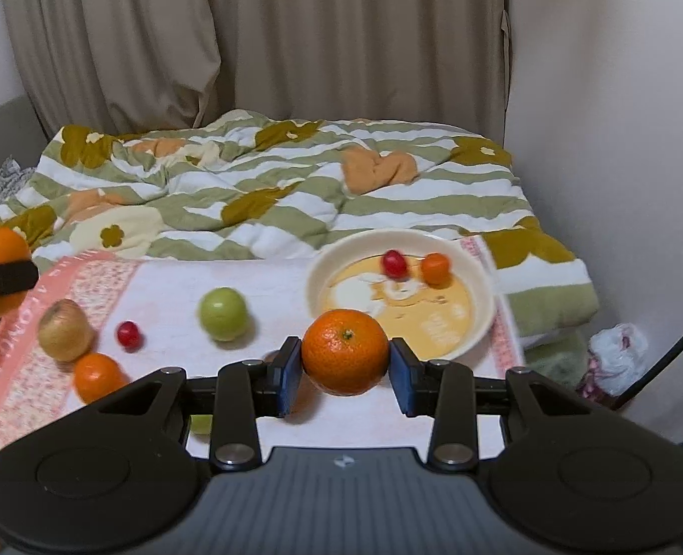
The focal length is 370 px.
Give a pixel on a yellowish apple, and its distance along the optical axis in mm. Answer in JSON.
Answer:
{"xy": [64, 336], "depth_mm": 324}

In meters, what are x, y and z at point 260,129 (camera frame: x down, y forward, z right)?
(-0.533, 1.254, -0.293)

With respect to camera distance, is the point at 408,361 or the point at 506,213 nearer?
the point at 408,361

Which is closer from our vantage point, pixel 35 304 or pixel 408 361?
pixel 408 361

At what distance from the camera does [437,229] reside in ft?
2.411

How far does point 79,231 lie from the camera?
2.663 feet

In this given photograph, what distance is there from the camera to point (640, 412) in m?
0.564

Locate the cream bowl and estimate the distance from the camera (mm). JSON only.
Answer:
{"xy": [480, 295], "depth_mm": 383}

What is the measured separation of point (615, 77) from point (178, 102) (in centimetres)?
152.8

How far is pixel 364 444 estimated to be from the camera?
11.51 inches

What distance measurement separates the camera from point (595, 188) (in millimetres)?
760

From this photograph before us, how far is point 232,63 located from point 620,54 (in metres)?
1.332

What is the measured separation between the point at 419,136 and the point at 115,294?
107.3 centimetres

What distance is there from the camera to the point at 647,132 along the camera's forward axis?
1.713 ft

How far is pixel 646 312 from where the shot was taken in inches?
23.08

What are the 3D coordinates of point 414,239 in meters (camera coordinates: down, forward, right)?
(-0.046, 0.449, 0.089)

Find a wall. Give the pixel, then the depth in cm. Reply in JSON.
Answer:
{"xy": [637, 101], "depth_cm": 52.6}

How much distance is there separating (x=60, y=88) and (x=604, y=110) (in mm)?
2066

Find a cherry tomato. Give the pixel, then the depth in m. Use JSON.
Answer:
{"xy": [129, 334], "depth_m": 0.362}

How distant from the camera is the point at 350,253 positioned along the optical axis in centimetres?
44.6

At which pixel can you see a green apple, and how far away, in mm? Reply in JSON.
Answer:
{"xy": [223, 314], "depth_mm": 356}

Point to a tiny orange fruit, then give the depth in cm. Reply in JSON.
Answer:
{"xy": [436, 269], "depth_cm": 40.5}

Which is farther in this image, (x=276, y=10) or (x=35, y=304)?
(x=276, y=10)
